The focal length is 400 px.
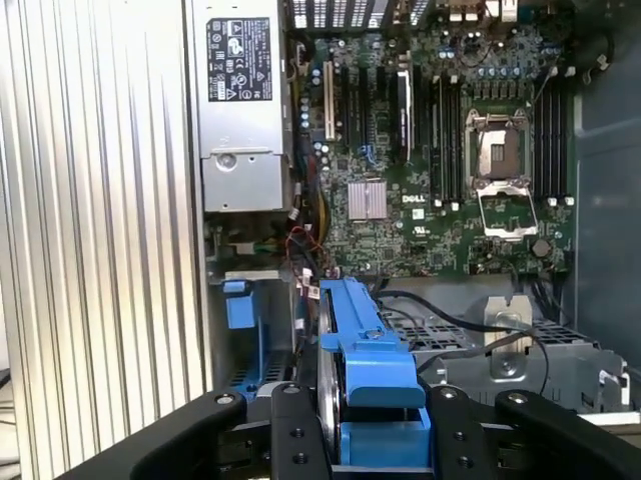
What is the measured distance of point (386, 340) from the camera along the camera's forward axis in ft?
0.37

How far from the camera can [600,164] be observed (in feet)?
1.41

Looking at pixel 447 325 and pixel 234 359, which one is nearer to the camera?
pixel 234 359

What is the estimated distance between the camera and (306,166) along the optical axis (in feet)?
1.33

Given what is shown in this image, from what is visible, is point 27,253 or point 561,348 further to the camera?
point 27,253

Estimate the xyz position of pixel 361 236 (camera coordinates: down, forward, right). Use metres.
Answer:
(-0.011, 0.470, 0.049)

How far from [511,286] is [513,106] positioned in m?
0.22

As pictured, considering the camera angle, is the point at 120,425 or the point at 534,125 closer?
the point at 534,125

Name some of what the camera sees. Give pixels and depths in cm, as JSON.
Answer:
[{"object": "disk", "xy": [363, 345], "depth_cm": 10.9}]

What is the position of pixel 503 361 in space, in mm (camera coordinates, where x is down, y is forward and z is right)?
(116, 395, 184)

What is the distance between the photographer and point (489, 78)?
45.7 centimetres

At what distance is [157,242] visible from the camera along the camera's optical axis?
48.8cm

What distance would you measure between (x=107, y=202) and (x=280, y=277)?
28.5 cm

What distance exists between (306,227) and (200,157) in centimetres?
14.7

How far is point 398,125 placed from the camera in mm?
395

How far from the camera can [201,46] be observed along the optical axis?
0.31m

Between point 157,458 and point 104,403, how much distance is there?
1.651 ft

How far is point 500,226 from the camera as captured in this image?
47.2 centimetres
